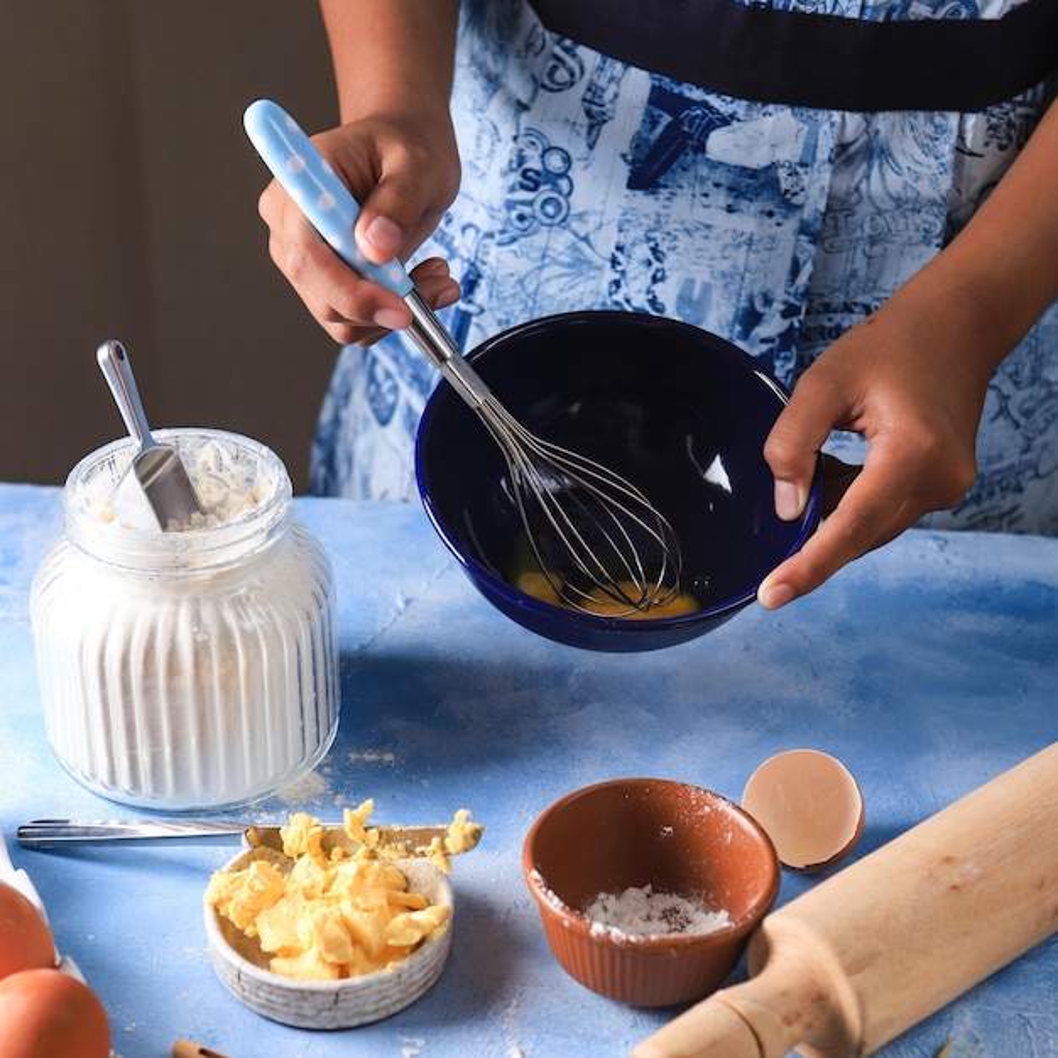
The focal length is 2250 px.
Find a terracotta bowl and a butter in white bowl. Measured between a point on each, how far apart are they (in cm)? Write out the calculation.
Terracotta bowl: at (658, 861), depth ≈ 82.6 cm
Butter in white bowl: at (327, 932), depth ≈ 77.2 cm
Difference across the image ≈ 11.8 cm
Depth difference = 82.6 − 77.2 = 5.4 cm
Total distance = √(difference across the image² + depth difference²) = √(11.8² + 5.4²) = 13.0 cm
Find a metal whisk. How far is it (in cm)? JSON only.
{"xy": [543, 475], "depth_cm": 95.0}
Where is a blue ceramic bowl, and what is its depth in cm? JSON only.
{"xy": [636, 433], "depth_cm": 97.2}
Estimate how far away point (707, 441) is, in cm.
96.4
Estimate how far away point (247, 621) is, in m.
0.846
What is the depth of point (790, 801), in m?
0.863
